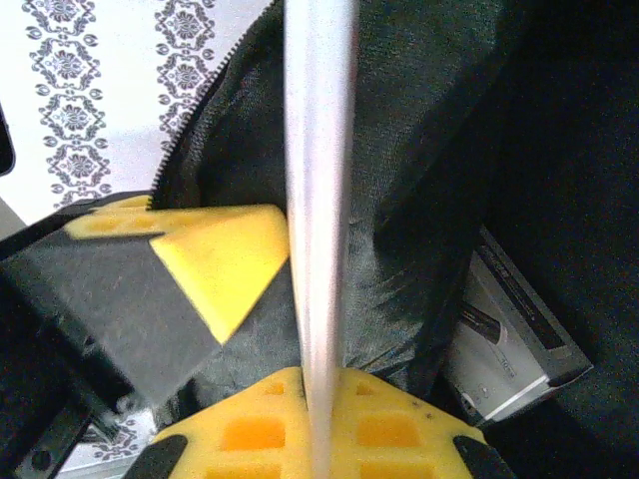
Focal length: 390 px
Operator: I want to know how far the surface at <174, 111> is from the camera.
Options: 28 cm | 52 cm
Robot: 52 cm
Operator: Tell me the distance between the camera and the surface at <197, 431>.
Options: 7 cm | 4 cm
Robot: 7 cm
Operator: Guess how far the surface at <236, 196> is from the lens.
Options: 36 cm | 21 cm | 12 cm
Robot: 12 cm
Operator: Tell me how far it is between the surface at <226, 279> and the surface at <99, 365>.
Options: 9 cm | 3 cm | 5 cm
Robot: 5 cm
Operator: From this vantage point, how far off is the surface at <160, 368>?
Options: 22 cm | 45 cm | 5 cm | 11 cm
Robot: 11 cm
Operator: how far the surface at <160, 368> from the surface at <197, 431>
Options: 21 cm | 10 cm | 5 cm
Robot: 5 cm
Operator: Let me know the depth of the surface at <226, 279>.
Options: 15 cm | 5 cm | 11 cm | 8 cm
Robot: 11 cm
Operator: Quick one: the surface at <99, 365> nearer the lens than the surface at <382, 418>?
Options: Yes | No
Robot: No
